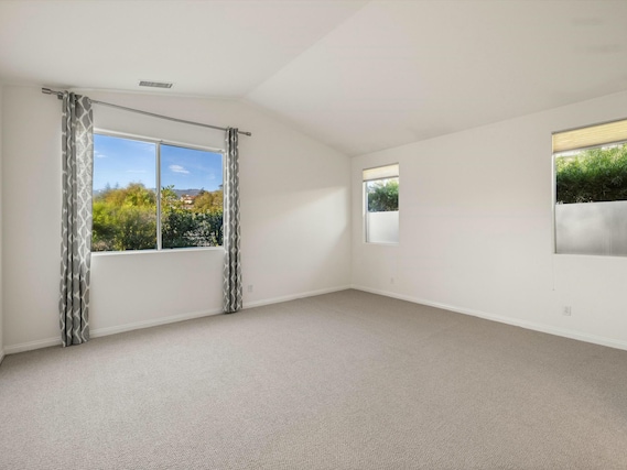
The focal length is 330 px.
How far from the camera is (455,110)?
420cm

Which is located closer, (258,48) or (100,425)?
(100,425)

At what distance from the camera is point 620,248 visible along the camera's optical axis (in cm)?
331

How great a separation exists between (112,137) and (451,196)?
466cm

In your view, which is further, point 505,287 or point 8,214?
point 505,287

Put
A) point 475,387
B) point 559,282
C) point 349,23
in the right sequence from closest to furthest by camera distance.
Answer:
point 475,387, point 349,23, point 559,282

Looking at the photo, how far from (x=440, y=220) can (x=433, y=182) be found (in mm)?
625

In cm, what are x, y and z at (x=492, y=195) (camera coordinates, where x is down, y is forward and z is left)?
(-54, 437, -245)

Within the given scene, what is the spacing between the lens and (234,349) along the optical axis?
3514 millimetres

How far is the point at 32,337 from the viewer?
12.0 feet

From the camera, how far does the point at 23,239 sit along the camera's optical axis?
141 inches

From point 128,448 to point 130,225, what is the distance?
9.77ft

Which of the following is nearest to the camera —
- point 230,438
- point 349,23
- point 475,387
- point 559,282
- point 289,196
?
point 230,438

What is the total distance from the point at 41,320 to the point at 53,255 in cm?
71

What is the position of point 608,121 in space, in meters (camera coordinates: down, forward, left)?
(-1.21, 3.34, -3.15)

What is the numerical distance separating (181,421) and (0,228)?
112 inches

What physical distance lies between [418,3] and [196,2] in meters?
1.79

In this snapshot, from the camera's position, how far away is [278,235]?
559 cm

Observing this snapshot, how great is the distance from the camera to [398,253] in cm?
571

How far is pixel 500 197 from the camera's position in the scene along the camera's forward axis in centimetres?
427

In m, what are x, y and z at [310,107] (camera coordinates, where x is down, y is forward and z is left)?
(-1.91, 4.91, 0.04)

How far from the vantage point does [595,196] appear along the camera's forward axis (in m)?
3.48
